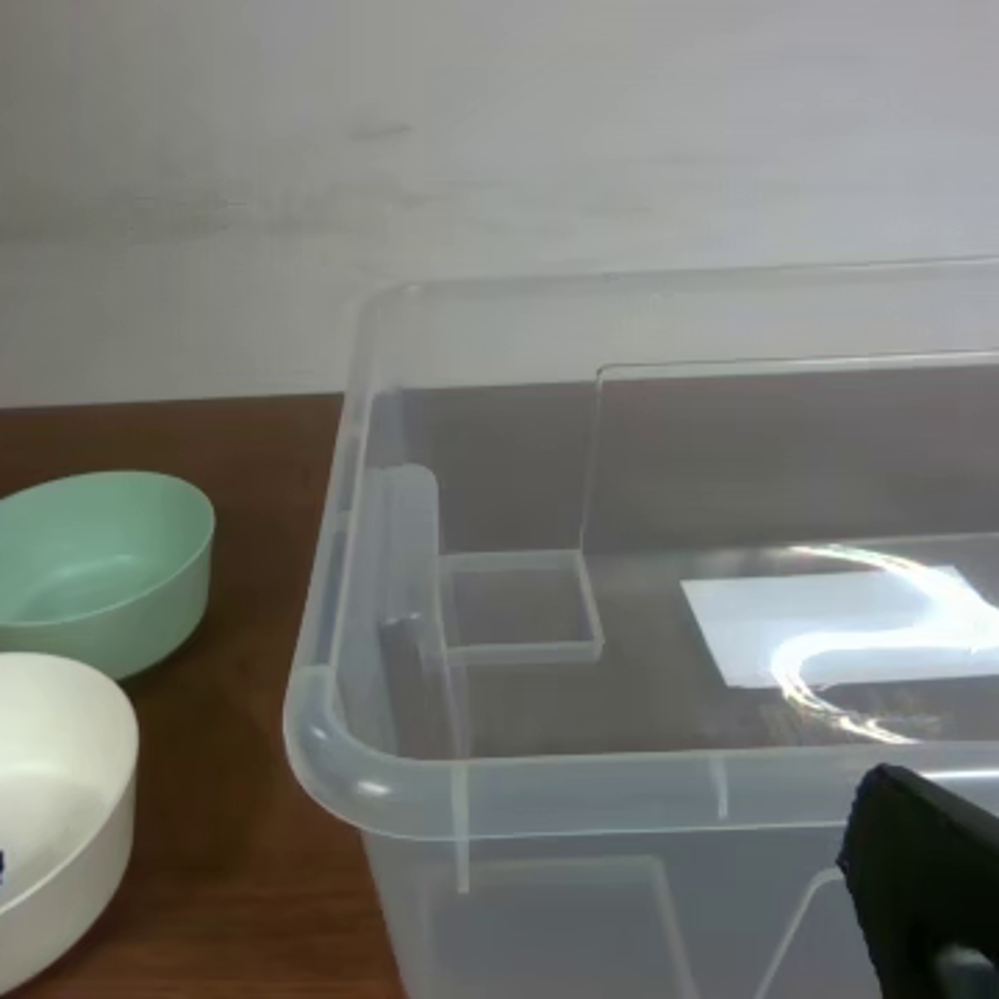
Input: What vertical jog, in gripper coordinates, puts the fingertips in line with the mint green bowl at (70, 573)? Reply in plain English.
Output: Move the gripper 14.8 cm down.
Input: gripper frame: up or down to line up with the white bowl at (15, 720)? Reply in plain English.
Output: It's down.
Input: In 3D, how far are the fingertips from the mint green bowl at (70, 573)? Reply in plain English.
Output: Roughly 37.7 cm.
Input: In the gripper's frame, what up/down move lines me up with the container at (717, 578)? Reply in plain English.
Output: Move 14.0 cm down.
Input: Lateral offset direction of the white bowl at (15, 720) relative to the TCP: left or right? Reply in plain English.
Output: Left for the white bowl at (15, 720).
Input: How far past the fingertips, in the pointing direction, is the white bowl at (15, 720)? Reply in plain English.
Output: 17.8 cm ahead.
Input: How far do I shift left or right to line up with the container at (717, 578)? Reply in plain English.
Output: Should be 13.2 cm to the right.
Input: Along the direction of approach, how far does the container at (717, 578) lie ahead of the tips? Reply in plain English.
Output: About 28.4 cm along the axis.
